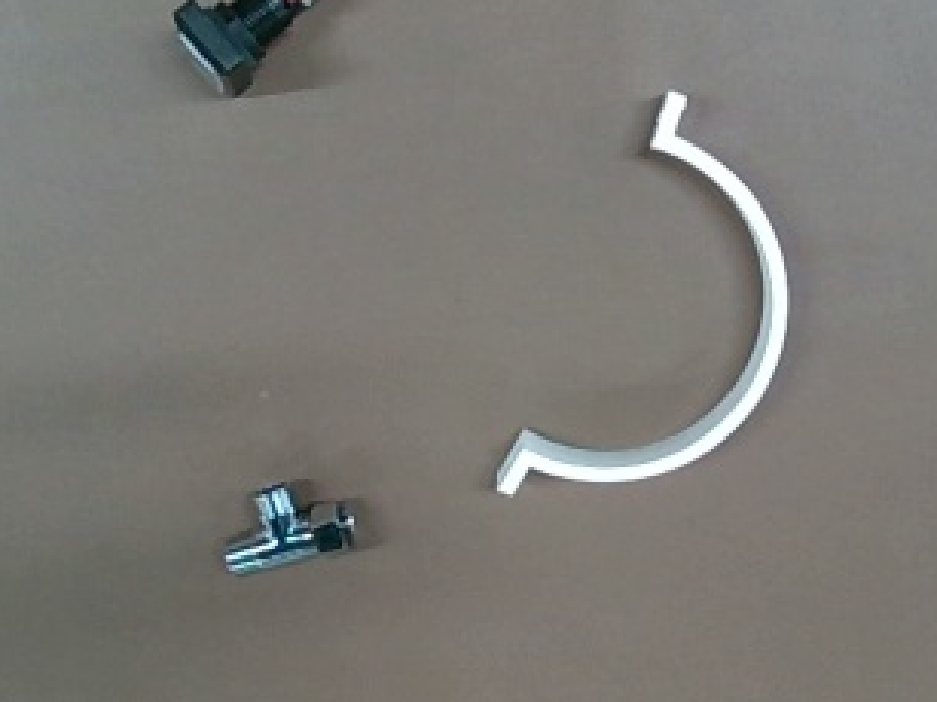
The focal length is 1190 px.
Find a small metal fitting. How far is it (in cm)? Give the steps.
Position in the image: (288, 535)
Edge pixels: (277, 488), (294, 562)
Apparent span = sqrt((294 - 277)**2 + (562 - 488)**2) = 76 px
Actual span ~ 3.6 cm
Distance = focal length * actual span / apparent span = 1190 * 3.6 / 76 = 56.4 cm
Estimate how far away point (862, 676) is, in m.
0.57
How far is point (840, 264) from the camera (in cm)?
53.9
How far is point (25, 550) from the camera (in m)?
0.56
